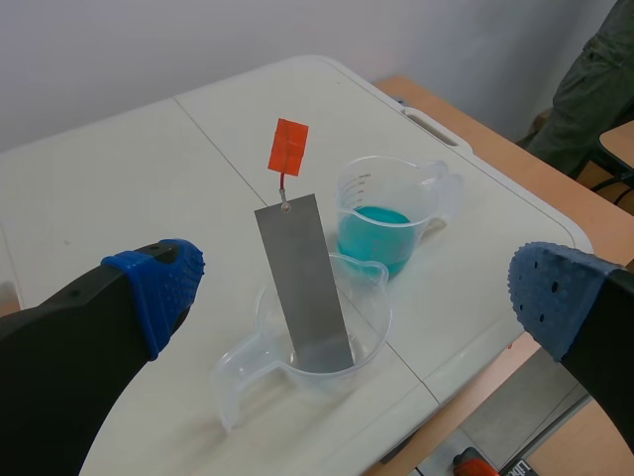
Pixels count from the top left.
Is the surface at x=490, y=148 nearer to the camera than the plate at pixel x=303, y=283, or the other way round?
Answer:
The plate at pixel x=303, y=283
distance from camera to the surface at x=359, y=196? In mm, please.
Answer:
Approximately 409 millimeters
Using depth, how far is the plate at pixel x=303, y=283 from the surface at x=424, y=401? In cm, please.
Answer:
Approximately 13.8 centimeters
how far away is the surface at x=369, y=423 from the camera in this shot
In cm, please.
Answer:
Approximately 29.8 centimeters
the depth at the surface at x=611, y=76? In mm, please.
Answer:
Approximately 1025 millimeters
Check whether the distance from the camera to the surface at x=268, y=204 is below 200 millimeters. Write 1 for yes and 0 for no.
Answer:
0
